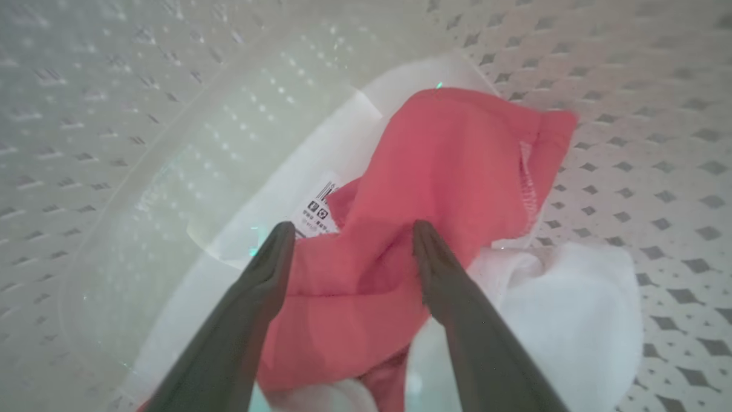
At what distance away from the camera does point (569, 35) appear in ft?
0.302

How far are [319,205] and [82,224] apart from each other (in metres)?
0.101

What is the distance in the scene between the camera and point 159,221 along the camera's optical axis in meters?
0.141

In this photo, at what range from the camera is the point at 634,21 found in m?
0.077

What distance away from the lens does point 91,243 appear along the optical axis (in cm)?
12.2

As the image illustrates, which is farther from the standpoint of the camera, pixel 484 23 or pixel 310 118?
pixel 310 118

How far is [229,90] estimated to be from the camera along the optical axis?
125 millimetres

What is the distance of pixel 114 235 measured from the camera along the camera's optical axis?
0.427 feet

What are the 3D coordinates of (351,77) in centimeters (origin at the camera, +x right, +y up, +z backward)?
(-0.8, 6.8, -15.3)

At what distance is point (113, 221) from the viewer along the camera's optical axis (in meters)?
0.125

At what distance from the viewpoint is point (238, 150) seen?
14.6 cm

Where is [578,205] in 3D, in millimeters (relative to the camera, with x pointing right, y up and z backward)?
(105, 0, -146)

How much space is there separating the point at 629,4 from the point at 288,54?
0.121m

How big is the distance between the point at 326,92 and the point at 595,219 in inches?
5.81

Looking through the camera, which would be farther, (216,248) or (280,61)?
(216,248)

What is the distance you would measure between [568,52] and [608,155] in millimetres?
47

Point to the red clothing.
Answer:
(449, 167)

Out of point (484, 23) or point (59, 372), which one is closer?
point (484, 23)
